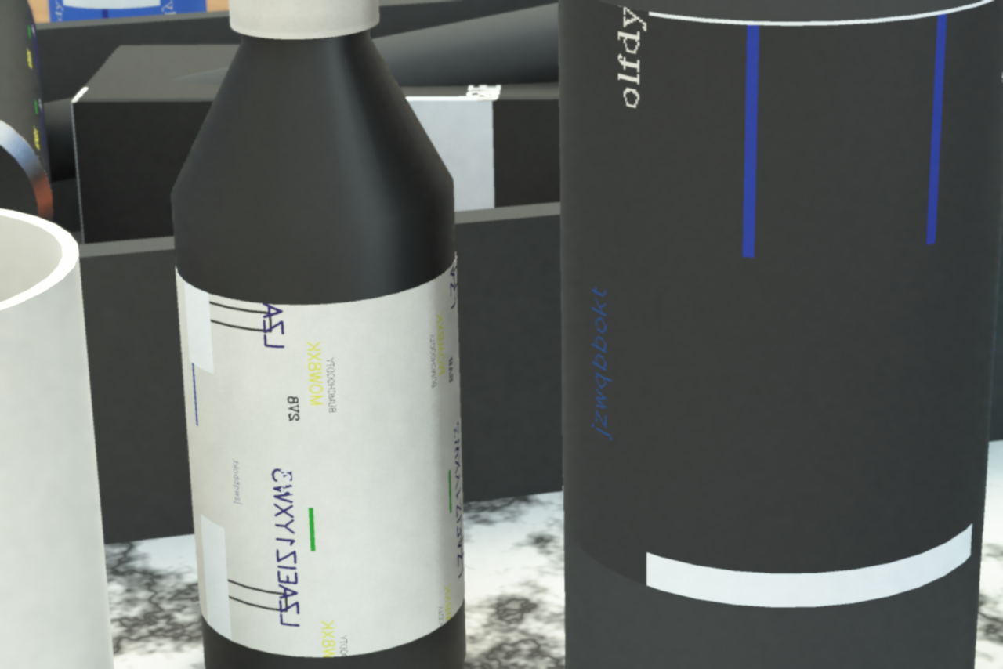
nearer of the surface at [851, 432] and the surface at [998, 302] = surface at [851, 432]
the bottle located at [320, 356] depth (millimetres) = 458
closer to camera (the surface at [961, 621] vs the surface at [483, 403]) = surface at [961, 621]
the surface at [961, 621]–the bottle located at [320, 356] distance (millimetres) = 140
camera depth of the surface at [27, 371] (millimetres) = 430
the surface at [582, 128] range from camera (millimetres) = 437
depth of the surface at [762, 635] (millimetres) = 447
